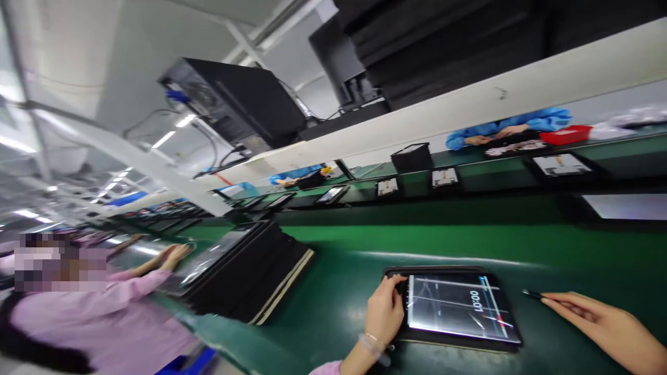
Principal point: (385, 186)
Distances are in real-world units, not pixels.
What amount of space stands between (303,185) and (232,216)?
870 mm

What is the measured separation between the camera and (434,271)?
39.3 centimetres

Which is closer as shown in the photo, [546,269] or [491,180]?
[546,269]

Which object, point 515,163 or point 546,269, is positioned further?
point 515,163

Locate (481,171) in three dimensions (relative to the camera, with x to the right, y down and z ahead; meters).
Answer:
(0.440, -0.092, 0.748)

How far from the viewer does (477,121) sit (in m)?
0.169

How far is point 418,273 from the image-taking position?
15.79 inches

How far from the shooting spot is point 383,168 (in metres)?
1.228

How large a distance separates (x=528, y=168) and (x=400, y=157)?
1.980ft

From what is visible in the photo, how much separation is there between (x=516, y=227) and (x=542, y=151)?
576 mm

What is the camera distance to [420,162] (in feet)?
3.014

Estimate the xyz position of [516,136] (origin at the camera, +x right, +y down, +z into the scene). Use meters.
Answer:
(0.751, -0.376, 0.929)

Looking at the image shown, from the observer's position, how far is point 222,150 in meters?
0.595

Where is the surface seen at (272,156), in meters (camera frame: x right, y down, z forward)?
(-0.210, -0.073, 0.304)

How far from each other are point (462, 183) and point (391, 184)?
354 millimetres

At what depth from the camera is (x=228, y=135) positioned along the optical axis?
1.945 ft

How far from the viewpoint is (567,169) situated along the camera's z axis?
56.4cm

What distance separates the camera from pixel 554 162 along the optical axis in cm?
61.5

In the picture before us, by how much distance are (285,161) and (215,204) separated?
0.464 m

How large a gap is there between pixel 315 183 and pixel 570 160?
1.569 metres
